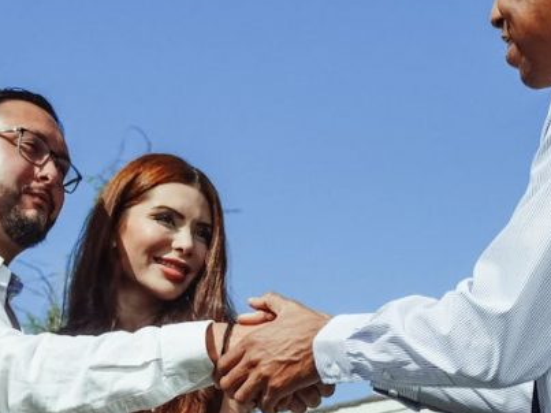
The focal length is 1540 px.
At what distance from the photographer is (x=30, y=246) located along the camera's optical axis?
11.0ft

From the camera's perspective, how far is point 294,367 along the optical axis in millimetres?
2980

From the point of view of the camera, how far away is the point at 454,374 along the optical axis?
2394 mm

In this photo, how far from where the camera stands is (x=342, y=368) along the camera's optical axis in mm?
2710

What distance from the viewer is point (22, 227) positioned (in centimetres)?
328

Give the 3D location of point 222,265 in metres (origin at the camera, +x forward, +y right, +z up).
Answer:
(3.71, -0.13, -0.14)

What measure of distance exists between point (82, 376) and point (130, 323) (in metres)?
0.87

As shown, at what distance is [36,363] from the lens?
278 centimetres

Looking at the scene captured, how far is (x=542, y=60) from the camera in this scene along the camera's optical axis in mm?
2702

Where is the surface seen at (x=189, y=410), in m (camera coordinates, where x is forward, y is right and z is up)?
(3.36, -0.19, -0.44)

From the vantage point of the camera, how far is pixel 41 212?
3.31m

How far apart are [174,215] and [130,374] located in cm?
85

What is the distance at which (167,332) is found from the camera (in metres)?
2.94

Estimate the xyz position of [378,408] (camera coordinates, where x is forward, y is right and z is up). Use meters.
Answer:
(9.77, 0.65, -1.28)
